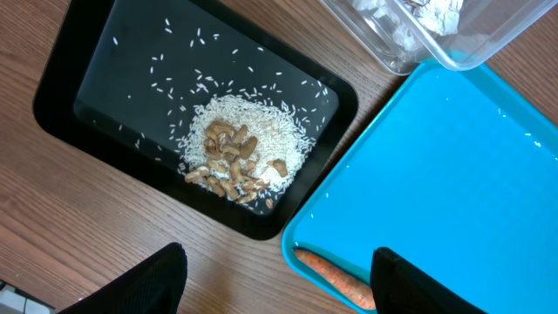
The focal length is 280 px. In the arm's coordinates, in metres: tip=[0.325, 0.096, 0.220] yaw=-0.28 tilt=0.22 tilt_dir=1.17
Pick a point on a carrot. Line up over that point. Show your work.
Carrot: at (350, 286)
Spot straight below the gripper: (273, 142)
Gap right in the picture ≈ 0.091 m
Gap up in the picture ≈ -0.172 m
Picture right, in the arm's axes = (cos(yaw), sin(yaw)) = (cos(-0.28), sin(-0.28)) = (0.961, -0.276)
Picture up, in the arm's axes = (-sin(yaw), cos(yaw)) = (0.276, 0.961)
Move = gap right · picture right + gap up · picture up = 0.091 · (0.961, -0.276) + (-0.172) · (0.276, 0.961) = (0.040, -0.190) m
New position = tip + move = (0.325, 0.096) + (0.040, -0.190) = (0.365, -0.094) m
Length of the move = √(0.040² + (-0.190)²) = 0.194 m
Lined up before moving (within 0.02 m)? 0.194 ≥ 0.02, so no
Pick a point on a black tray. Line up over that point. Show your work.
Black tray: at (98, 96)
Spot straight below the gripper: (273, 142)
Gap right in the picture ≈ -0.189 m
Gap up in the picture ≈ 0.049 m
Picture right, in the arm's axes = (cos(yaw), sin(yaw)) = (cos(-0.28), sin(-0.28)) = (0.961, -0.276)
Picture up, in the arm's axes = (-sin(yaw), cos(yaw)) = (0.276, 0.961)
Move = gap right · picture right + gap up · picture up = -0.189 · (0.961, -0.276) + 0.049 · (0.276, 0.961) = (-0.168, 0.099) m
New position = tip + move = (0.325, 0.096) + (-0.168, 0.099) = (0.157, 0.195) m
Length of the move = √((-0.168)² + 0.099²) = 0.195 m
Lined up before moving (within 0.02 m)? 0.195 ≥ 0.02, so no
